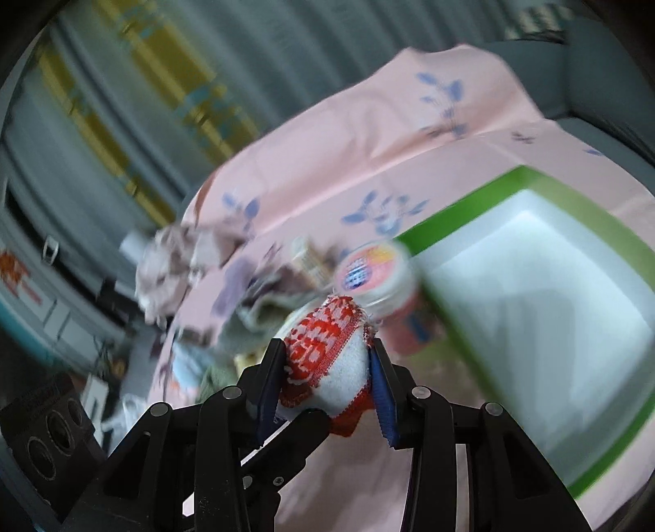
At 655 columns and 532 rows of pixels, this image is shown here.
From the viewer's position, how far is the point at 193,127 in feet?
2.616

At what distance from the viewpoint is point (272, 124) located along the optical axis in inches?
33.86

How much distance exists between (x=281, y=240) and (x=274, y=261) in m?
0.071

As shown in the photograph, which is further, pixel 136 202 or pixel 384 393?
pixel 136 202

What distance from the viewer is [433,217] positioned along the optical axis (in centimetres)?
25.9

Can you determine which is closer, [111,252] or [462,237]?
[462,237]

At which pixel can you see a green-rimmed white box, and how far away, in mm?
(532,303), 191 mm

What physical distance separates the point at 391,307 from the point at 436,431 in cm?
13.0

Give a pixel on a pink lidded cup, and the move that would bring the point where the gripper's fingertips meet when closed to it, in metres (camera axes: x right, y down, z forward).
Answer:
(381,278), offset (0.043, -0.037, 0.065)

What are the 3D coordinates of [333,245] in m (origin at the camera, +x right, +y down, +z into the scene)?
(0.015, -0.061, 0.447)

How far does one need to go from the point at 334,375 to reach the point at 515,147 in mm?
523

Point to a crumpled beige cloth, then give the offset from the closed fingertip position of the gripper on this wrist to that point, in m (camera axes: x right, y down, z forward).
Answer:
(176, 258), offset (-0.403, -0.095, 0.470)

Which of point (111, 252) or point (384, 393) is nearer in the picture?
point (384, 393)

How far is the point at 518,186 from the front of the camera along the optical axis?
219 millimetres

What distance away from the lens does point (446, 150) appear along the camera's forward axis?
1.440ft

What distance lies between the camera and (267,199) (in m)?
0.606

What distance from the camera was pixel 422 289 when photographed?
19.7 centimetres

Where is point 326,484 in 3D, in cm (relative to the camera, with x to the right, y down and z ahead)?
(0.1, 20.6, 19.3)

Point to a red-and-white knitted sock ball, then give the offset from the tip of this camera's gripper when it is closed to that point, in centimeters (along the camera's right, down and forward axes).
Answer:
[328, 360], offset (0.0, -0.2, -2.4)

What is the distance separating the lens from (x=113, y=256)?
116.9 cm
